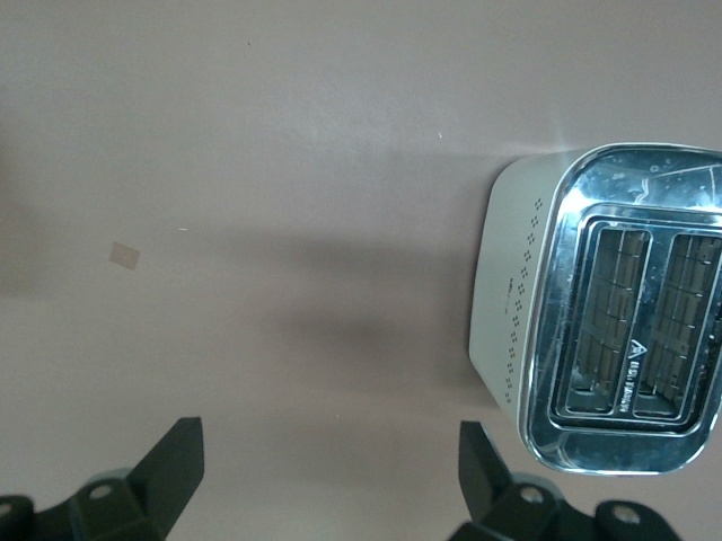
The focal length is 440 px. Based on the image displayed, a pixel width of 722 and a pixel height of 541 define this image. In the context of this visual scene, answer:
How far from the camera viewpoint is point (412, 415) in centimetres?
52.2

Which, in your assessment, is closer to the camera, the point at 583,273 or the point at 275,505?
the point at 583,273

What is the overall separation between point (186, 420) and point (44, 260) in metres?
0.445

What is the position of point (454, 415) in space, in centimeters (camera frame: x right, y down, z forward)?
(10.8, 17.2, 52.2)

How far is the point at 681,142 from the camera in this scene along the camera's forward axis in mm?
465

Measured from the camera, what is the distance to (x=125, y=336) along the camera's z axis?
19.48 inches

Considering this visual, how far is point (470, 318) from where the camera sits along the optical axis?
1.636 ft

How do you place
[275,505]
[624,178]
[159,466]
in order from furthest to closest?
1. [275,505]
2. [624,178]
3. [159,466]

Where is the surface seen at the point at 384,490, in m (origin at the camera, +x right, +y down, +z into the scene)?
(0.025, 0.273, 0.542)

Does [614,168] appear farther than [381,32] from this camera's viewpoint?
No

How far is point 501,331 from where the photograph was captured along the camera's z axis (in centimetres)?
37.9

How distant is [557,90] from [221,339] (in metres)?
0.455

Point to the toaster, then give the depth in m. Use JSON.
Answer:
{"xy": [604, 349], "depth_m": 0.340}

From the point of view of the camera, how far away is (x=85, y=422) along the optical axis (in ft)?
1.689

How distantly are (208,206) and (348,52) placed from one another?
21.7 centimetres

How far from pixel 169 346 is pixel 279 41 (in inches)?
13.88

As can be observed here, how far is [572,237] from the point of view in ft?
0.986

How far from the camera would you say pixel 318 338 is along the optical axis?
500 millimetres
